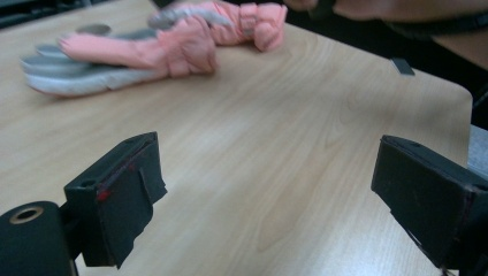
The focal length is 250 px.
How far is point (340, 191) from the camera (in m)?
0.221
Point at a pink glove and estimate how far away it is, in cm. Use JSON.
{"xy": [176, 54], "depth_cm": 29.3}
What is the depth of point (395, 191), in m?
0.084
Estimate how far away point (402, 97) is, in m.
0.327
